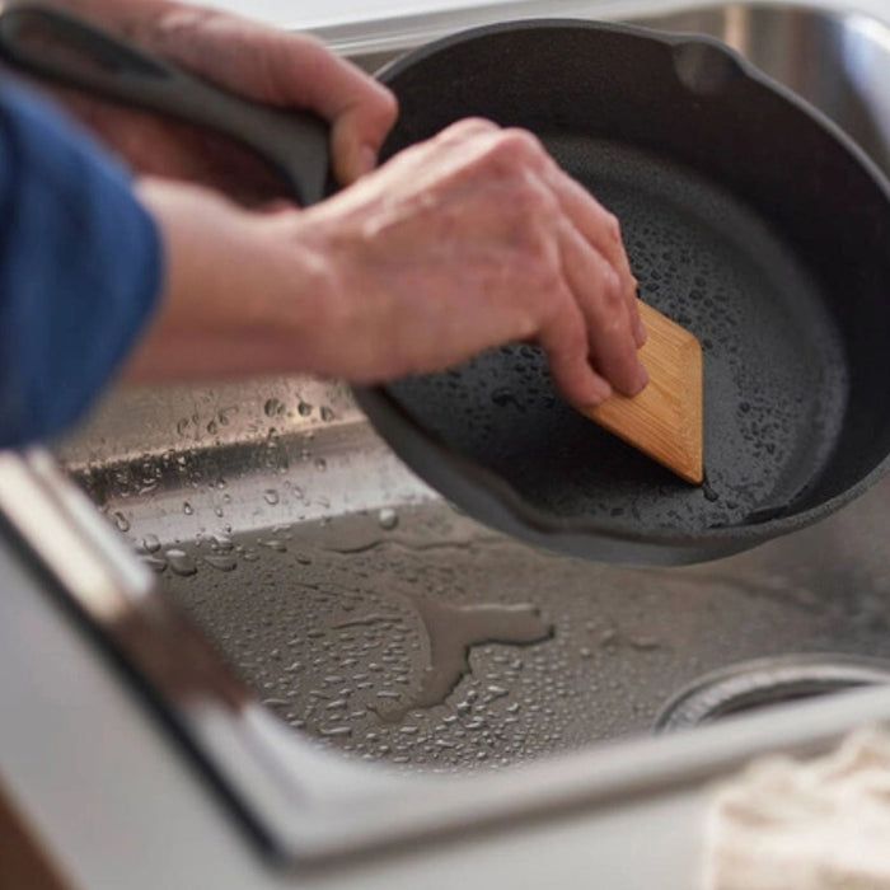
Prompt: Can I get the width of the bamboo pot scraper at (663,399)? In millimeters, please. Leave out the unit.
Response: 48

